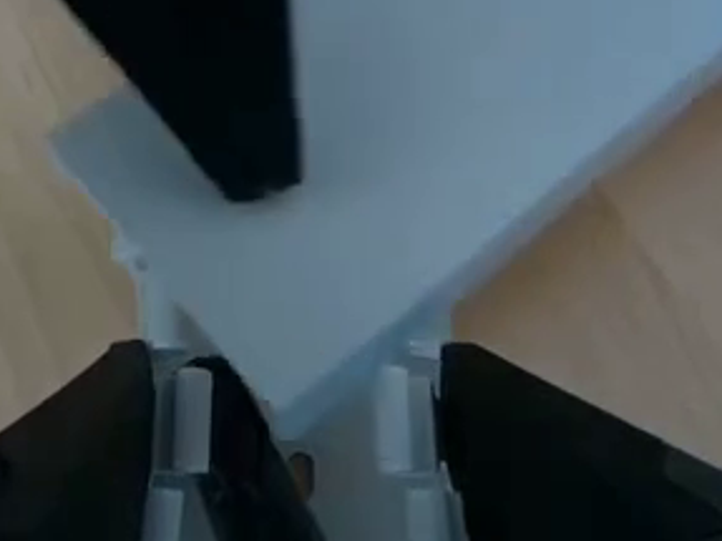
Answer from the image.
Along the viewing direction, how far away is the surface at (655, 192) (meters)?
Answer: 0.155 meters
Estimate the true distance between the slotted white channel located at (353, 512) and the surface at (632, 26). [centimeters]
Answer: 8.4 centimeters
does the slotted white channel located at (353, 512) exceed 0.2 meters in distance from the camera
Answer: No
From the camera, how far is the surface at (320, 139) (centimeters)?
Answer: 11.5 centimeters
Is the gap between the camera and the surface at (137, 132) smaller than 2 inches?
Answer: No
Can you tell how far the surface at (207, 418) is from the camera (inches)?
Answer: 4.2 inches
